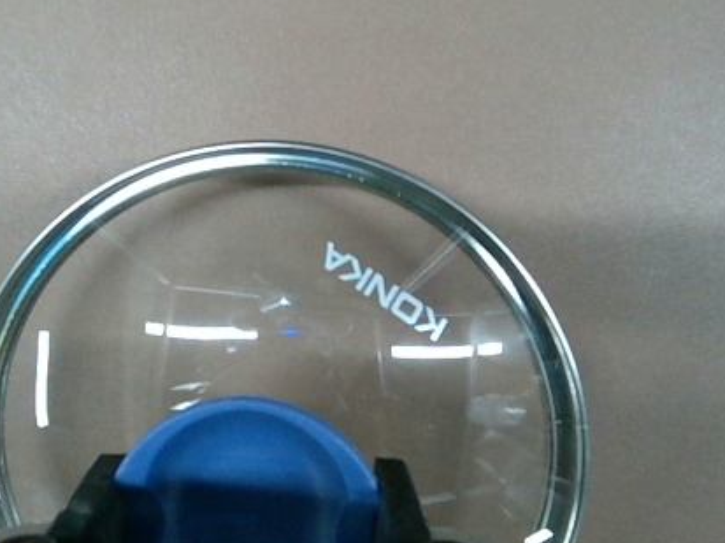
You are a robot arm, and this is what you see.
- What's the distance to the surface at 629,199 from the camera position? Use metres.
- 0.221 metres
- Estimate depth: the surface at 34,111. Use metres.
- 0.206 metres
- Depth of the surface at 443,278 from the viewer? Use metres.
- 0.206 metres
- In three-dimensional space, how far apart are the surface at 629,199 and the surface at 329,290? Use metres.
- 0.099 metres
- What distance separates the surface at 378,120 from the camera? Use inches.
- 8.4 inches
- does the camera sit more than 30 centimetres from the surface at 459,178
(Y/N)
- N
